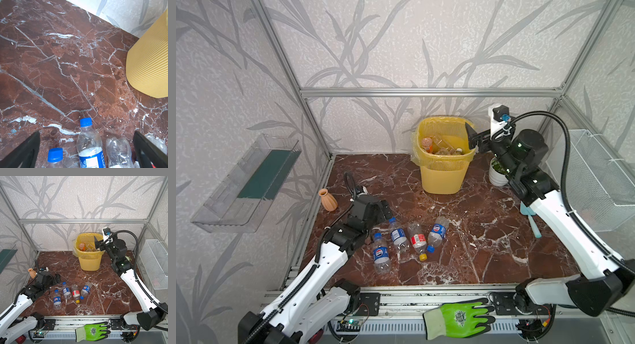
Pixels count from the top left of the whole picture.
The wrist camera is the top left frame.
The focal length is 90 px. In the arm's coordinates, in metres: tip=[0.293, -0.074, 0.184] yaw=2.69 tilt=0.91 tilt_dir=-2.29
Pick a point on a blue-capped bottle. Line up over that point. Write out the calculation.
Blue-capped bottle: pixel (89, 143)
Going straight down, the gripper lands at: (63, 131)
Offset right in the picture ≈ 0.051 m
Offset up in the picture ≈ -0.023 m
Picture right, in the arm's axes = (cos(yaw), sin(yaw)) = (cos(2.69), sin(2.69)) = (-0.900, 0.436)
Picture up, in the arm's axes = (-sin(yaw), cos(yaw)) = (-0.436, -0.900)
Move = offset right × picture right + offset up × picture up = 0.051 × (-0.900, 0.436) + (-0.023) × (-0.436, -0.900) = (-0.036, 0.043) m
Target = tip + move = (0.293, -0.074) + (-0.036, 0.043) = (0.257, -0.031) m
Distance to move = √((-0.036)² + 0.043²) = 0.056 m
Already lined up (within 0.02 m)? 0.056 ≥ 0.02, so no
